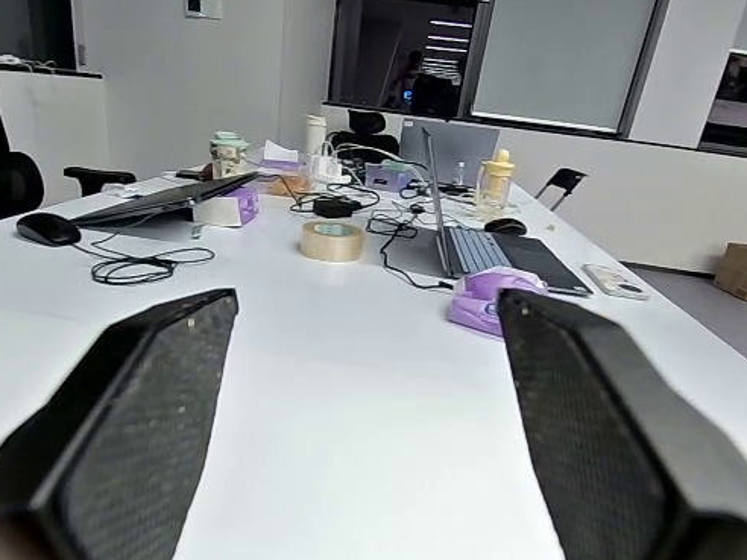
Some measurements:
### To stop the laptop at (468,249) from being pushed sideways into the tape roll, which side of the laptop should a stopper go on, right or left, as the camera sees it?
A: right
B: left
B: left

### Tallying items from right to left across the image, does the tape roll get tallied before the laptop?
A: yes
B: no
B: no

